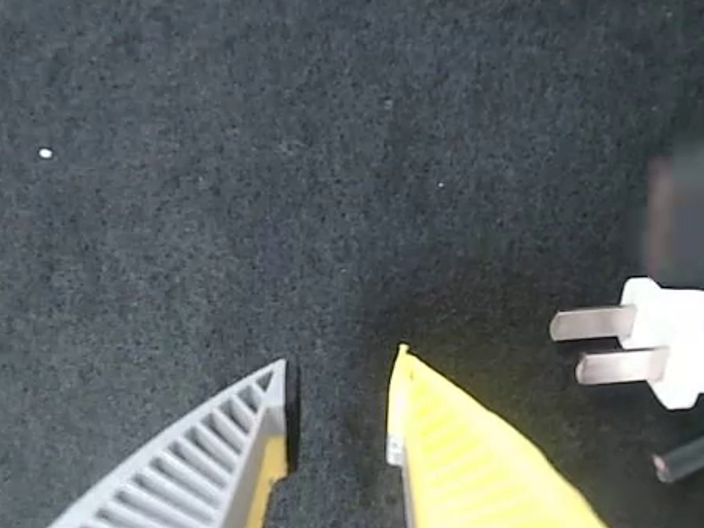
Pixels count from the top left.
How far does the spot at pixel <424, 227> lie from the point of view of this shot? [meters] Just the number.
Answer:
0.139
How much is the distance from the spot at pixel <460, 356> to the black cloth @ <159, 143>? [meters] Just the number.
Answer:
0.073
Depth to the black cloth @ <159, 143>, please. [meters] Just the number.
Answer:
0.141
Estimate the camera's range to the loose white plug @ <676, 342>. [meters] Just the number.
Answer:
0.130
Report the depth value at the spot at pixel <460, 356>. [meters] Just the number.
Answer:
0.141
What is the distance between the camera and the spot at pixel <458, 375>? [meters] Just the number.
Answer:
0.141
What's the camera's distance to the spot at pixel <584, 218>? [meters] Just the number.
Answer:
0.138
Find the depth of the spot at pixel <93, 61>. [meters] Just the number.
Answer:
0.140
